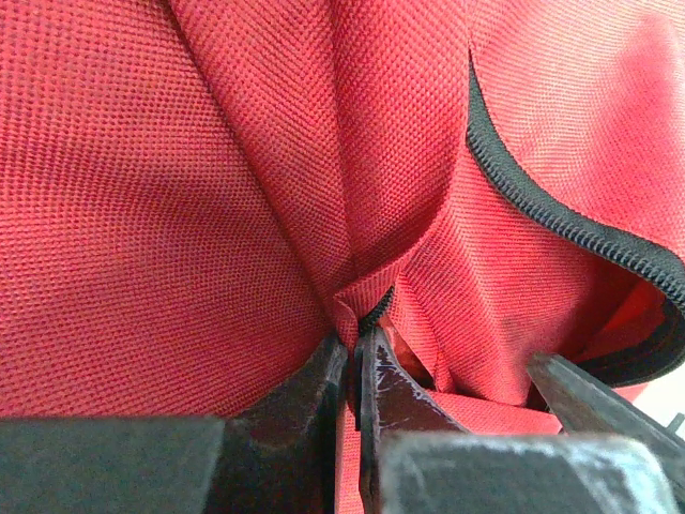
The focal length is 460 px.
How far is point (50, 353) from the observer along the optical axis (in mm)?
105

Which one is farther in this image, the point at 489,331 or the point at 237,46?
the point at 489,331

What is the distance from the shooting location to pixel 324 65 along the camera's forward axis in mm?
98

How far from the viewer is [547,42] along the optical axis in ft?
0.385

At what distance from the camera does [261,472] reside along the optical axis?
0.045m

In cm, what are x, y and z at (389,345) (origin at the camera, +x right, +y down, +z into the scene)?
(1.3, 2.4, 12.6)

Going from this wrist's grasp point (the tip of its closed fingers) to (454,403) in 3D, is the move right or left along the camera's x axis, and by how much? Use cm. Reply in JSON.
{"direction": "right", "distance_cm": 3.1}

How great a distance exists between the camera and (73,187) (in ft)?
0.332

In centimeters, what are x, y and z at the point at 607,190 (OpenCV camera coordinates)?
(8.1, -2.0, 13.4)

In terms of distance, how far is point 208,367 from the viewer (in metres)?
0.126

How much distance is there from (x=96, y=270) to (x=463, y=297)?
0.095 meters

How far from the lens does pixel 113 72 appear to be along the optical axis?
0.317 ft

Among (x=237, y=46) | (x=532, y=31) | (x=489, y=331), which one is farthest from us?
(x=489, y=331)

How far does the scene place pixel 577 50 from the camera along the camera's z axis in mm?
124

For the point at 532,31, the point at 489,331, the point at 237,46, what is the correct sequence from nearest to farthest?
1. the point at 237,46
2. the point at 532,31
3. the point at 489,331

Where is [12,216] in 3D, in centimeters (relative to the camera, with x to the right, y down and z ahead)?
(-6.5, -0.8, 9.6)

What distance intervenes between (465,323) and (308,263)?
0.052 metres

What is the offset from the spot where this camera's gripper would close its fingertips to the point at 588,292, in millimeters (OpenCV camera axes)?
(78, -14, 2)

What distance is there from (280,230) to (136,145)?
4.1 centimetres

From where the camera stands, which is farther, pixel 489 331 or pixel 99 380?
pixel 489 331

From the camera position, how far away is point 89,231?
105 mm

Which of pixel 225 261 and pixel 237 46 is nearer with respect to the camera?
pixel 237 46

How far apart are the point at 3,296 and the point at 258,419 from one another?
0.200ft

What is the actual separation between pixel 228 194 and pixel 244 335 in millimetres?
40

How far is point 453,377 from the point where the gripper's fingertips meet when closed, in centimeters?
3.7

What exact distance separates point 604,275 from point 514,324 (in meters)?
0.035

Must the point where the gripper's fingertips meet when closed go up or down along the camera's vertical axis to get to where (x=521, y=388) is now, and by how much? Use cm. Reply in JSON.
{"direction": "down", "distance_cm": 2.1}
